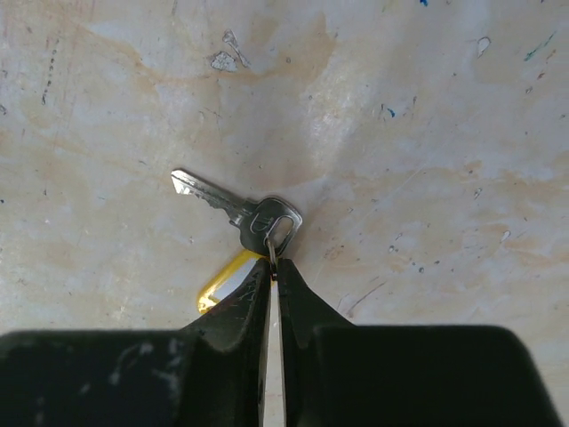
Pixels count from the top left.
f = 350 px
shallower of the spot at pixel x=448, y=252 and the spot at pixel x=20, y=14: spot at pixel x=20, y=14
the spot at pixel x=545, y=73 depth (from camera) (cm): 11.9
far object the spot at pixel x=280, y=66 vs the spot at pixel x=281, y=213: spot at pixel x=281, y=213
